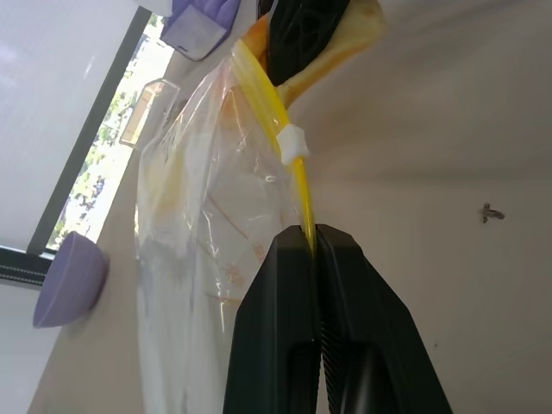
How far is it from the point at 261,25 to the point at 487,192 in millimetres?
107

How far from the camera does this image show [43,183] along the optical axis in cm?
72.8

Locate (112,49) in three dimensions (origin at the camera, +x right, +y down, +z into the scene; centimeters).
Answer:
(-37.7, -37.4, 77.4)

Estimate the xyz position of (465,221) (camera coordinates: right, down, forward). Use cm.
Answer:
(6.8, 0.4, 12.2)

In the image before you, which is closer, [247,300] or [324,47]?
[247,300]

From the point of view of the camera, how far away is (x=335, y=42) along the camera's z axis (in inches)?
5.51

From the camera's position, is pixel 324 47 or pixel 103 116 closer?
pixel 324 47

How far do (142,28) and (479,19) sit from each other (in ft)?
2.789

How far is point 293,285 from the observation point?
6.7 cm

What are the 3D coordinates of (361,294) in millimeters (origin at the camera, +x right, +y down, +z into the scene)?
(17, 16, 66)

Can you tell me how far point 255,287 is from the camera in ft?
0.232

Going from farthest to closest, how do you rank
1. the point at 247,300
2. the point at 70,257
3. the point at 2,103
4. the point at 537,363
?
the point at 2,103
the point at 70,257
the point at 537,363
the point at 247,300

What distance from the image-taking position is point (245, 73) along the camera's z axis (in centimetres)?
13.2

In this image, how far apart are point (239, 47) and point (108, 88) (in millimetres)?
772

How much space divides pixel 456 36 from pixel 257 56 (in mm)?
94

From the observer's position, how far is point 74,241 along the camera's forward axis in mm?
422

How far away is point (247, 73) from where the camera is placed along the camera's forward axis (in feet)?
0.429

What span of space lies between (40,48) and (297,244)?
89.1 centimetres

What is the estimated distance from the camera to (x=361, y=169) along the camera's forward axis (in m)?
0.168

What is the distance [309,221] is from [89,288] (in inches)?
16.62

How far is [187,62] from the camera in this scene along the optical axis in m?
0.520

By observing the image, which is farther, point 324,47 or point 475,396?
point 324,47

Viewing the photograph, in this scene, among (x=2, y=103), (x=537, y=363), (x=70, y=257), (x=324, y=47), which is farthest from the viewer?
(x=2, y=103)
